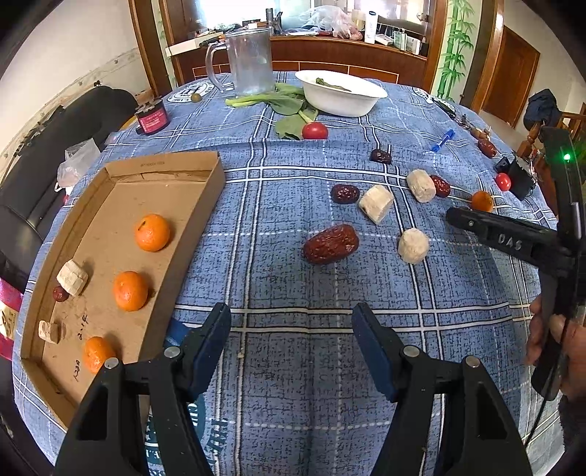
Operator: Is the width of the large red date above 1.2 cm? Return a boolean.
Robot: True
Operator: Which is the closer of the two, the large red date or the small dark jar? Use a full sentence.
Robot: In the comparison between the large red date and the small dark jar, the closer to the camera is the large red date.
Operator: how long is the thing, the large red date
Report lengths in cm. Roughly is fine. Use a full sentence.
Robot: Measured end to end, the large red date is approximately 4 cm.
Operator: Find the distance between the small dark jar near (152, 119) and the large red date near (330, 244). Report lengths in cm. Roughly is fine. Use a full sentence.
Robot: distance from the small dark jar to the large red date is roughly 39 cm
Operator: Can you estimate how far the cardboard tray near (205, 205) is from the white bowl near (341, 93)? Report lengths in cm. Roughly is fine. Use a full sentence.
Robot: Going straight from the white bowl to the cardboard tray covers 24 cm.
